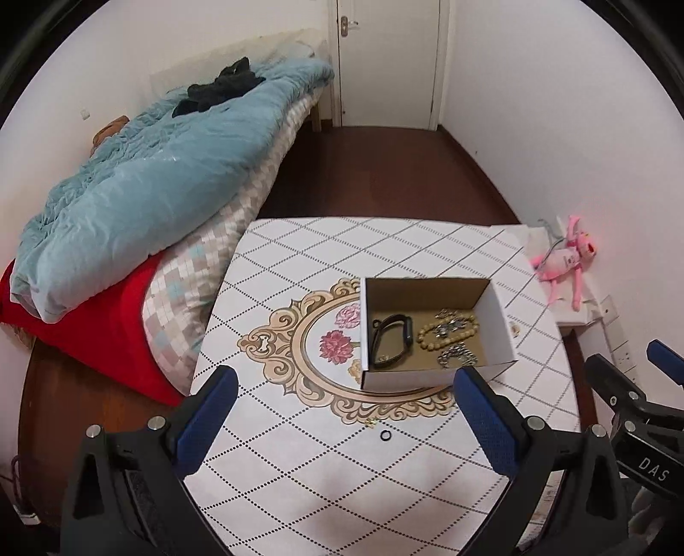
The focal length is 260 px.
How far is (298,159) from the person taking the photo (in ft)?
5.172

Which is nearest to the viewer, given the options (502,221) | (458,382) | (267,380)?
(458,382)

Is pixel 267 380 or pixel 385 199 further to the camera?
pixel 385 199

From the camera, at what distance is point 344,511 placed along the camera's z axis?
0.212 meters

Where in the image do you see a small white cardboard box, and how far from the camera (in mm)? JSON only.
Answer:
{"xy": [504, 325], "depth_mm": 270}

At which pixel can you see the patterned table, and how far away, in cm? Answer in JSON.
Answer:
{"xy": [342, 471], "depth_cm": 24.2}

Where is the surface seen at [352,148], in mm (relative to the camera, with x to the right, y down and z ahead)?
(59, -1008, 1669)

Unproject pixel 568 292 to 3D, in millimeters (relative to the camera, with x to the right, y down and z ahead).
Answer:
(776, 6, 659)

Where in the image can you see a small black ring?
(385,436)

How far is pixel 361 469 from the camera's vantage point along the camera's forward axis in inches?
9.56

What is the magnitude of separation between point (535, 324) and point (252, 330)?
17.25 inches

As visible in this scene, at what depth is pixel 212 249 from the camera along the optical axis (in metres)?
0.443

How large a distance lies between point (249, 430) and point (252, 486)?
0.235ft

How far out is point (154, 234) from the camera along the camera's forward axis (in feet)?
1.126

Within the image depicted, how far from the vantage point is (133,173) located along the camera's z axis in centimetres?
33.7

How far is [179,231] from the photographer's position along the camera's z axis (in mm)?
391

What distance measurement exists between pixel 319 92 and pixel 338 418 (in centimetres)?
178.7

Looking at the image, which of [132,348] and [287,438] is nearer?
[287,438]

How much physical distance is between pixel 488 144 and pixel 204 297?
1.628 metres

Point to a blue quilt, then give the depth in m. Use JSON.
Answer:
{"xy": [149, 184], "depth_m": 0.341}

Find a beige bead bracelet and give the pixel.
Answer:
(427, 334)

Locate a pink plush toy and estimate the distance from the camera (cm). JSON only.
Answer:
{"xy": [564, 261], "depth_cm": 64.0}

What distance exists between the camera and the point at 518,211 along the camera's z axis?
3.432ft
